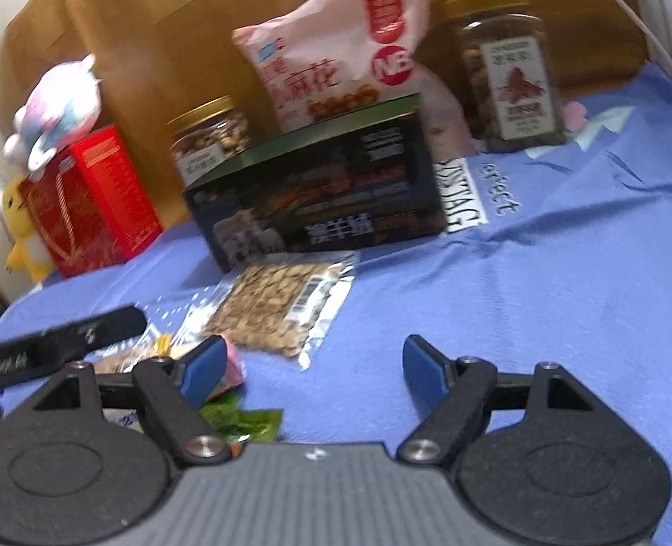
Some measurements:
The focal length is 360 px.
The spot at (135, 445) further away than the spot at (2, 310)? (yes/no) No
Which of these is closer to the viewer: the spot at (426, 428) or the spot at (22, 67)? The spot at (426, 428)
Camera distance of the spot at (185, 217) in centimeters? Roughly 55.8 cm
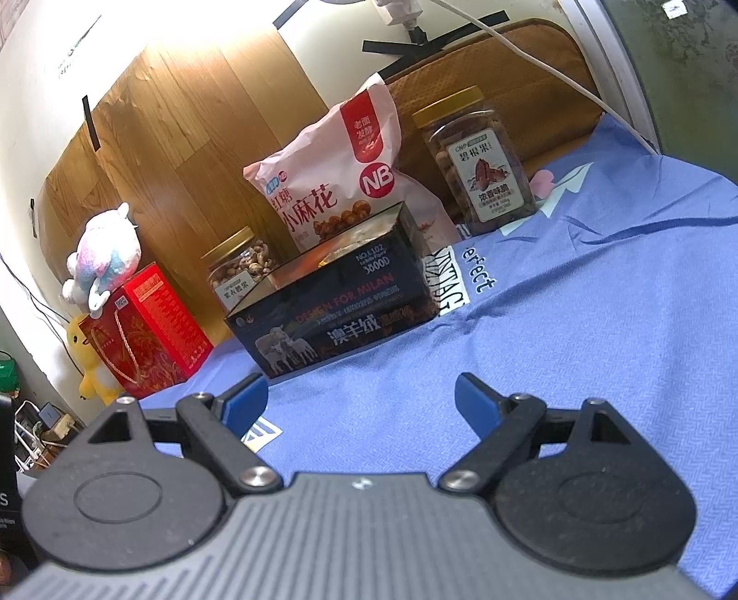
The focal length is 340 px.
The spot at (456, 103) further away than the spot at (340, 53)? (yes/no) No
Which of these is closer to the viewer: the spot at (455, 262) or the spot at (161, 205)? The spot at (455, 262)
Camera distance of the spot at (414, 99) in centimeters? Roughly 40.2 cm
